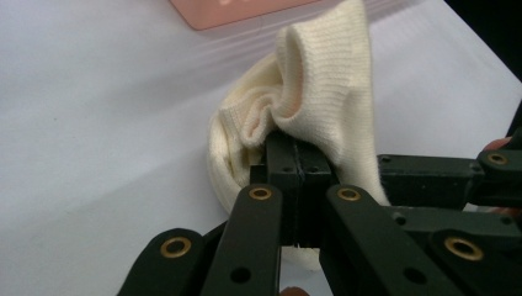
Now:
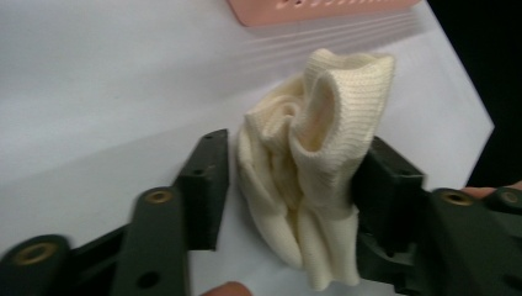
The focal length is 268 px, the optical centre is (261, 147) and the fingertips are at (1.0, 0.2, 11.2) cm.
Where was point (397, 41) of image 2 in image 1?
[384, 17]
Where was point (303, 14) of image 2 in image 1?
[262, 6]
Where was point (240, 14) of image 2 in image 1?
[188, 18]
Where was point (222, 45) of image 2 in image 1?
[172, 52]
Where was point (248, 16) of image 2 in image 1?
[195, 19]
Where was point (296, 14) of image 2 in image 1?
[252, 7]
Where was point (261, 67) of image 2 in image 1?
[220, 66]
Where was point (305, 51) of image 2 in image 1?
[272, 43]
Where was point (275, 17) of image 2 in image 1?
[226, 15]
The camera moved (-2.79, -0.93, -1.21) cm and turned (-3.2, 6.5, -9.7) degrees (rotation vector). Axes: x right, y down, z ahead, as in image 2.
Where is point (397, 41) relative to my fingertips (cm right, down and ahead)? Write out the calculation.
In image 1: (384, 17)
Lens distortion: small
Without the rotation = (384, 17) rotated by (3.2, -6.5, 9.7) degrees = (372, 25)
Disparity in x = 372 - 397 = -25 px
Pixels from centre = 372 - 261 = 111 px
Depth = (focal length * move right - pixels from centre * move ahead) / disparity = (268 * (-2.79) - 111 * (-1.21)) / (-25) = (-747.72 - (-134.31)) / (-25) = -613.41 / (-25) = 24.5 cm
Right of the camera ≈ 12.5 cm
Down from the camera ≈ -9.9 cm
Offset = (right, down, depth) - fingertips = (12.5, -9.9, 24.5) - (1.0, 0.2, 11.2) = (11.5, -10.1, 13.3) cm
Between the fingers? no
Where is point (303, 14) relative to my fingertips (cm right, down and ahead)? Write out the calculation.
In image 1: (262, 6)
Lens distortion: small
Without the rotation = (262, 6) rotated by (3.2, -6.5, 9.7) degrees = (257, -14)
Disparity in x = 257 - 303 = -46 px
Pixels from centre = 257 - 261 = -4 px
Depth = (focal length * move right - pixels from centre * move ahead) / disparity = (268 * (-2.79) - (-4) * (-1.21)) / (-46) = (-747.72 - 4.84) / (-46) = -752.56 / (-46) = 16.4 cm
Right of the camera = (x - centre x) * depth / focal length = (303 - 261) * 16.4 / 268 = 2.6 cm
Down from the camera = (y - centre y) * depth / focal length = (14 - 147) * 16.4 / 268 = -8.1 cm
Offset = (right, down, depth) - fingertips = (2.6, -8.1, 16.4) - (1.0, 0.2, 11.2) = (1.6, -8.3, 5.2) cm
Between the fingers? no
